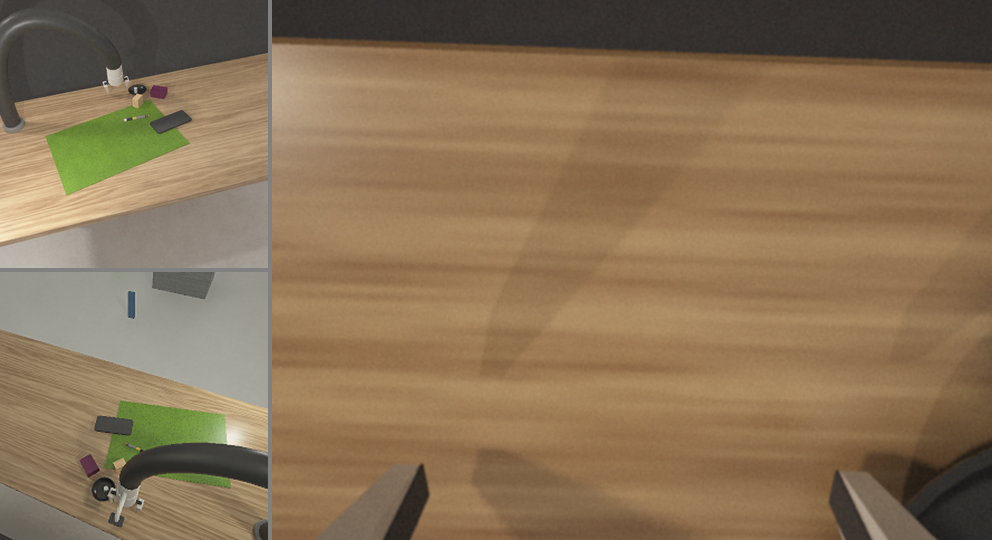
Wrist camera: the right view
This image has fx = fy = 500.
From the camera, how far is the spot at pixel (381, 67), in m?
0.106 metres
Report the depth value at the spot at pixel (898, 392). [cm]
11.9 centimetres
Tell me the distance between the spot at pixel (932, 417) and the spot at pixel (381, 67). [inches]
5.8 inches
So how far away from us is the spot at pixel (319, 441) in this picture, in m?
0.116 metres
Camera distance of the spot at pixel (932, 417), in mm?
120 millimetres
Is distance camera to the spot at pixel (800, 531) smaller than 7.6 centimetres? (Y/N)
N
